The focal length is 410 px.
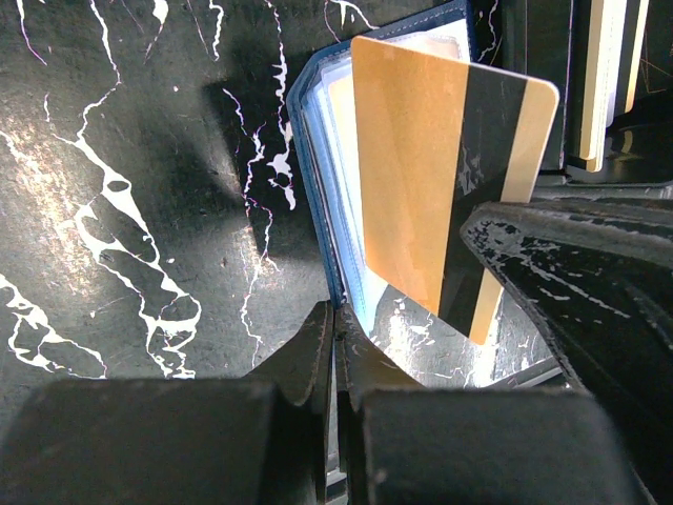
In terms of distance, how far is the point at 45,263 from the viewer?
15.9 centimetres

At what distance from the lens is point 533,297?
93 mm

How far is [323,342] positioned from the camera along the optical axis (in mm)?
100

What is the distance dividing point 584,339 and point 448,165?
0.166ft

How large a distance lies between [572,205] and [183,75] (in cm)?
14.0

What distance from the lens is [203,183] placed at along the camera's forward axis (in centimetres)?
17.2

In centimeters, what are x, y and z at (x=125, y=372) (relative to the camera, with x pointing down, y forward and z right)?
(5.4, 19.0, -9.9)

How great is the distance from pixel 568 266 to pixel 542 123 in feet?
0.096

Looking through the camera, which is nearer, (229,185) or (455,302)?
(455,302)

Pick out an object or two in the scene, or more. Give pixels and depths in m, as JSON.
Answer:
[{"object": "orange credit card", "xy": [415, 169], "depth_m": 0.115}]

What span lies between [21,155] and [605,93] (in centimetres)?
22.7

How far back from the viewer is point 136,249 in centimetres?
17.1

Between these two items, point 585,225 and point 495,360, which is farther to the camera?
point 495,360

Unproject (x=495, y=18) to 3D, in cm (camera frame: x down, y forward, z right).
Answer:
(-11.3, 19.3, 7.5)

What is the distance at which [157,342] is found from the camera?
191 mm

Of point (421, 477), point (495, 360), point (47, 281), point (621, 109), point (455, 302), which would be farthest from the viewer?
point (495, 360)

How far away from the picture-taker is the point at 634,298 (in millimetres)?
74

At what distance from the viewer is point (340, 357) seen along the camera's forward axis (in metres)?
0.092
